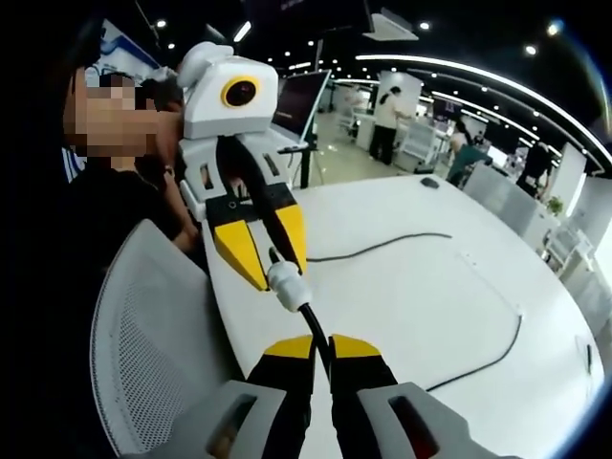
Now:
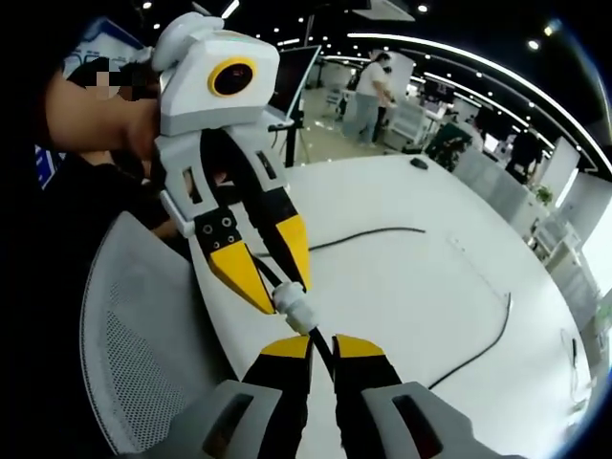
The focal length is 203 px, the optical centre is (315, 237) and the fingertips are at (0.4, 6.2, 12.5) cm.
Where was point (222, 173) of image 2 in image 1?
[237, 178]
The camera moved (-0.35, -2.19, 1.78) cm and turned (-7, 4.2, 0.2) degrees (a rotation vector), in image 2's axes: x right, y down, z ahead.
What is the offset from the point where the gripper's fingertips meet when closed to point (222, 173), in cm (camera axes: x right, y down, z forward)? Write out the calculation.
Match in image 1: (237, 178)
Lens distortion: too large to triangulate
Depth by eye ~ 14.5 cm
Right of the camera ~ -7.5 cm
Down from the camera ~ -5.2 cm
From the fingertips = (right, down, depth) - fingertips = (-7.5, -5.2, 14.5) - (0.4, 6.2, 12.5) = (-7.9, -11.4, 2.0) cm
Between the fingers? no
